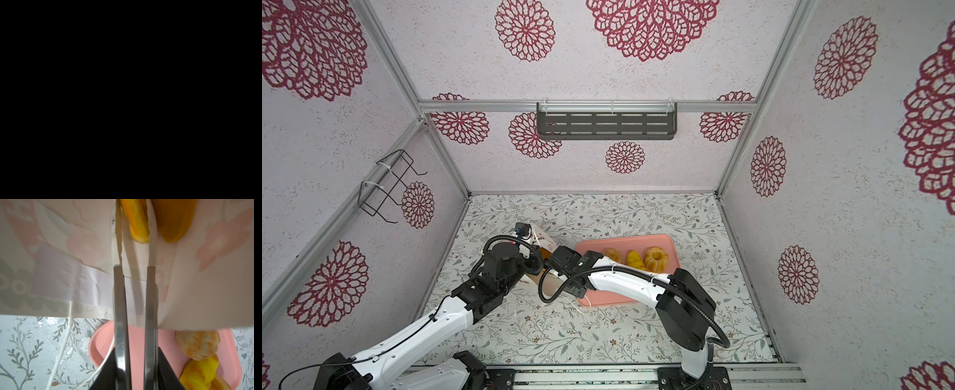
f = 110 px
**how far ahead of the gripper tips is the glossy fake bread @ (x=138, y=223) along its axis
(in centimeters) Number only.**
8.4

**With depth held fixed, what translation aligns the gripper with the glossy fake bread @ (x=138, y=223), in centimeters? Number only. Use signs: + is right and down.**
[0.4, -9.8]

